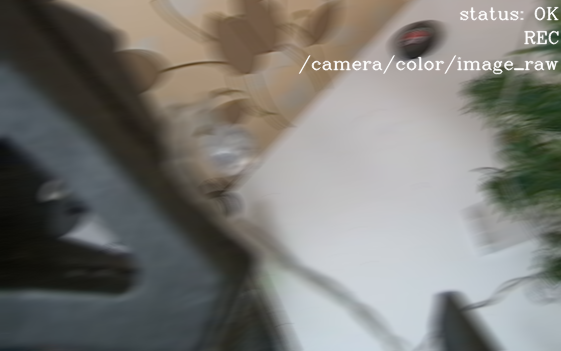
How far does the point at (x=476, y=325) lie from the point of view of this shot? 8.0 cm.
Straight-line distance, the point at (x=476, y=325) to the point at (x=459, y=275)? 34.2 cm.
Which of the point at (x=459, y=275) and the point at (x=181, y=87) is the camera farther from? The point at (x=181, y=87).
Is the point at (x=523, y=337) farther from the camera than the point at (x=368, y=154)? No.
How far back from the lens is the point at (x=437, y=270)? 39.4 cm.
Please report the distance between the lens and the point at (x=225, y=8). 66.0 cm.
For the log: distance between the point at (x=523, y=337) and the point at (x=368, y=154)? 31.3 cm.
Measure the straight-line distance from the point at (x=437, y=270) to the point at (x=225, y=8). 57.2 cm.
